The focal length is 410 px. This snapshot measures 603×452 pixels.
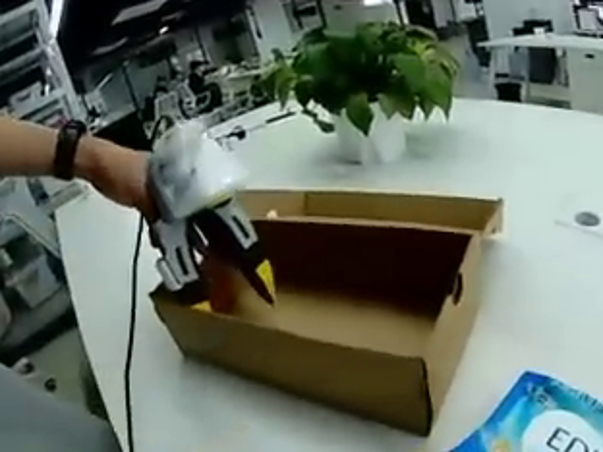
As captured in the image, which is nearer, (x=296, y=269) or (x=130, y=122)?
(x=296, y=269)

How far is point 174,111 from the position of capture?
5557 mm

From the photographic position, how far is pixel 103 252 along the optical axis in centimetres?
83.2

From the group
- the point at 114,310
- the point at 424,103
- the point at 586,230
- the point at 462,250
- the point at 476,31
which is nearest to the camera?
the point at 462,250

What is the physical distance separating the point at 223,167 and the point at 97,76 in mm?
6182

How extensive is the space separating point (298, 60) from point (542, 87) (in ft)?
13.529

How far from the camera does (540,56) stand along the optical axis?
3632 mm

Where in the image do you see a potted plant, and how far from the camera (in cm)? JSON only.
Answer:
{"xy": [358, 72], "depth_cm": 69.4}

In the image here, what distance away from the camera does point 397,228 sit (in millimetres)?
389

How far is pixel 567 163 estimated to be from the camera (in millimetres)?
620

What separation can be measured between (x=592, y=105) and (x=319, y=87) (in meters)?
2.776

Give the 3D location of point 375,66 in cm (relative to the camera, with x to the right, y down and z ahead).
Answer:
(13.2, -29.2, 69.0)

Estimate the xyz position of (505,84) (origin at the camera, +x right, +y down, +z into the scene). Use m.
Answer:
(1.978, -1.467, 3.500)

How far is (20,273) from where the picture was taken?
6.836 ft

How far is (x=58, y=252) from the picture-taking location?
1.005 meters

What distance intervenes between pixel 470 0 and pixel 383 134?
552.8cm

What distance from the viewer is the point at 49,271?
2197 millimetres

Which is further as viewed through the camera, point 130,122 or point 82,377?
point 130,122
